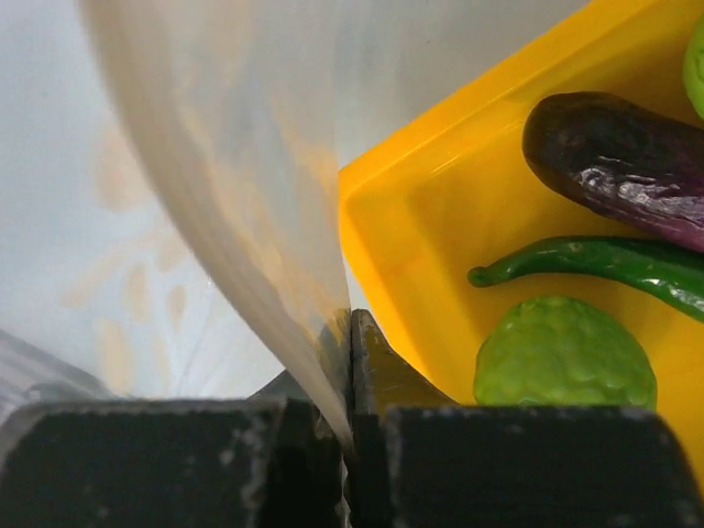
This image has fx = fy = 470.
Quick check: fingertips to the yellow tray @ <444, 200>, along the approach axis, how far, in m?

Around 0.102m.

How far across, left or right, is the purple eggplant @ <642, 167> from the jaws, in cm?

10.7cm right.

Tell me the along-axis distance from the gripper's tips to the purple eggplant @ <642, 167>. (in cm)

Around 5.6cm.

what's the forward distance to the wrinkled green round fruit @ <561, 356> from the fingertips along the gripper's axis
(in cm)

Around 0.6cm.

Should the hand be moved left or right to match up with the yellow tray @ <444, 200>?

Right.

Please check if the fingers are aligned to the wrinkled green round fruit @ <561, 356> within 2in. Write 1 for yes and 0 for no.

0

